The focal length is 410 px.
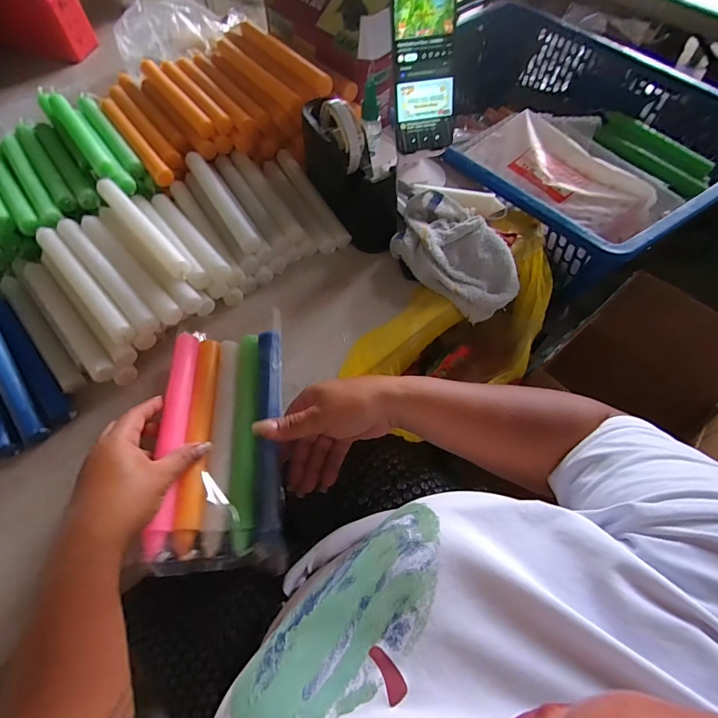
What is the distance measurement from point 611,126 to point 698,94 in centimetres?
12.6

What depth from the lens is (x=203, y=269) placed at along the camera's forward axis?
0.443m

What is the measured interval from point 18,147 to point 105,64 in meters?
0.353

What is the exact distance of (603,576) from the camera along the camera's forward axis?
0.195 metres

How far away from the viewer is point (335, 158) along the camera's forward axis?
19.94 inches

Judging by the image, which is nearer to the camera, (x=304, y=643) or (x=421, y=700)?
(x=421, y=700)

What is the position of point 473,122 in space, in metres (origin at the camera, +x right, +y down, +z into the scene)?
(0.250, -0.518, 0.896)

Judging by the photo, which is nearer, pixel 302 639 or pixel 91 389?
pixel 302 639

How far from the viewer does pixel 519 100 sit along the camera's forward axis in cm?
89.0

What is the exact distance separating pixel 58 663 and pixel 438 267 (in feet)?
1.513

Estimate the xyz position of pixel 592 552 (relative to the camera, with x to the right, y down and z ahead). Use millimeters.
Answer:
(118, 98, 207)

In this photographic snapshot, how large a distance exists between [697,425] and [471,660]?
0.878 meters

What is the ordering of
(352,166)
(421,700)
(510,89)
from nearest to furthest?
(421,700) < (352,166) < (510,89)

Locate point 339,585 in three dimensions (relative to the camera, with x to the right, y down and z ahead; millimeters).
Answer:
(-13, 147, 265)

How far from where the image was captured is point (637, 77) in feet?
2.367

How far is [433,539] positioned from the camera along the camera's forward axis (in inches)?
10.02

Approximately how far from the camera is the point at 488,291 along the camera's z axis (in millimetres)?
499

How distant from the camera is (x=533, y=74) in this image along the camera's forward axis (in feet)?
2.790

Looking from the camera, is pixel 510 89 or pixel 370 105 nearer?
pixel 370 105

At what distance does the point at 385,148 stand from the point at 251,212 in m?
0.242

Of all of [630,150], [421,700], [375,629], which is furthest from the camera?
[630,150]

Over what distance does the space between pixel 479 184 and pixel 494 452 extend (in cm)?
40.5

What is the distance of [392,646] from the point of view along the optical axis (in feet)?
0.722
